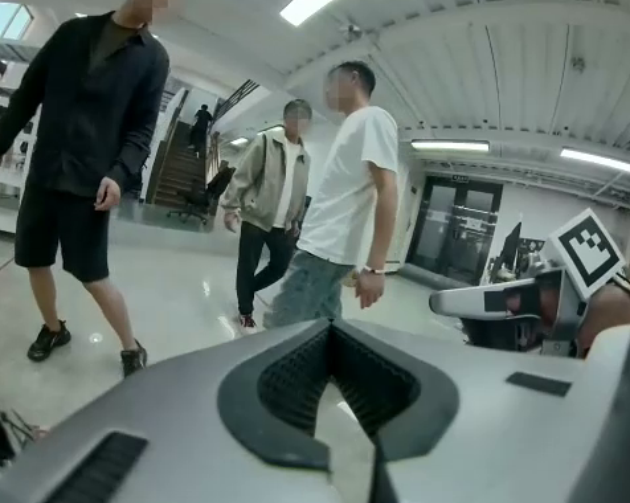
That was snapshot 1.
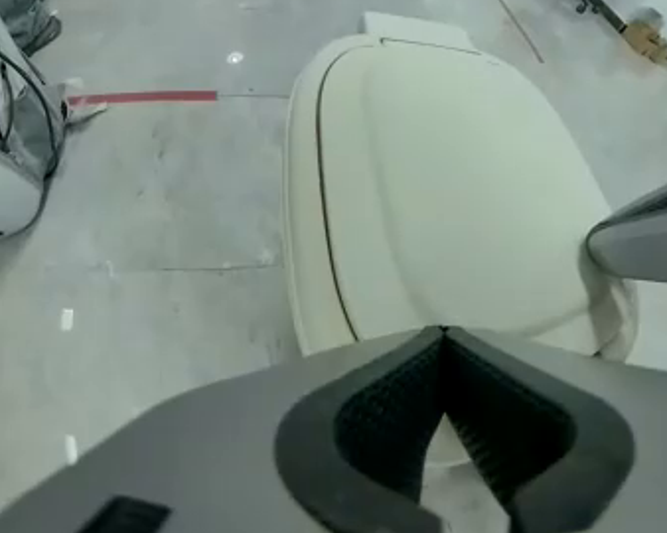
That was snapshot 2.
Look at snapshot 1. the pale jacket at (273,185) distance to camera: 1.17 m
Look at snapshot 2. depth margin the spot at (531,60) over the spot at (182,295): 0.26 m
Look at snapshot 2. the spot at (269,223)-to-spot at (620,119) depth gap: 0.18 m
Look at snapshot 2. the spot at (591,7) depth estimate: 1.13 m
